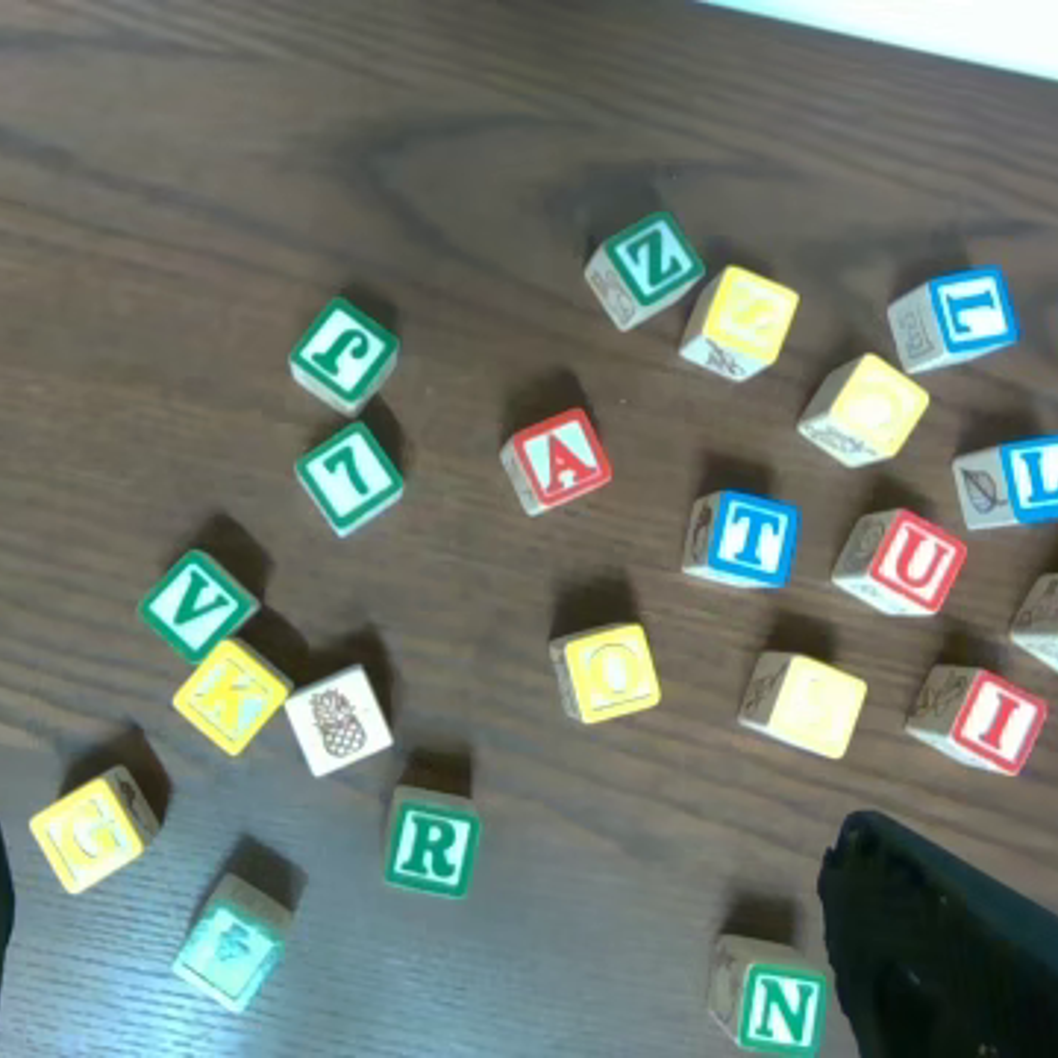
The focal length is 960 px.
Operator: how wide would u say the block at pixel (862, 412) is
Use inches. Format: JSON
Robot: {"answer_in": 1.4}
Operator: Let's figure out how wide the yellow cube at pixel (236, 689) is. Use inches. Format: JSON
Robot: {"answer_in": 1.1}
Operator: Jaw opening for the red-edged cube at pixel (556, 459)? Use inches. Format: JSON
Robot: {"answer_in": 1.3}
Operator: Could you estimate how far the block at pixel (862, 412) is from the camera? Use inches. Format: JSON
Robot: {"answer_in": 14.1}
